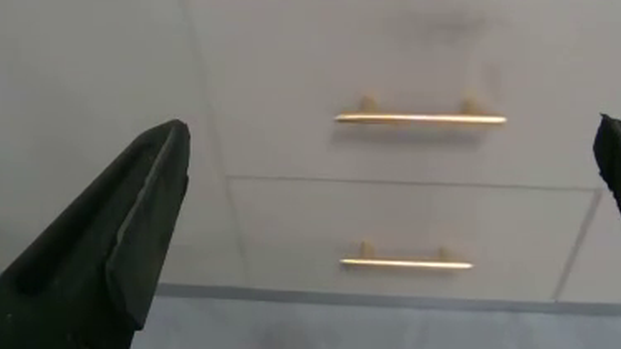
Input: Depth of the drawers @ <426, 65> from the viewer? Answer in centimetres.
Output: Around 51.4 cm.
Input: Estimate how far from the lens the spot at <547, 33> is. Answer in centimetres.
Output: Around 47.4 cm.
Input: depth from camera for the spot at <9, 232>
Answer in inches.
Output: Around 31.0 in.
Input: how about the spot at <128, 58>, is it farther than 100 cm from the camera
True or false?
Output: False.
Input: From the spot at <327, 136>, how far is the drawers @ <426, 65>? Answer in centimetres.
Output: Around 13.9 cm.
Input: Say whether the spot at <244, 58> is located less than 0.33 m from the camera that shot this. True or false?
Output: False.
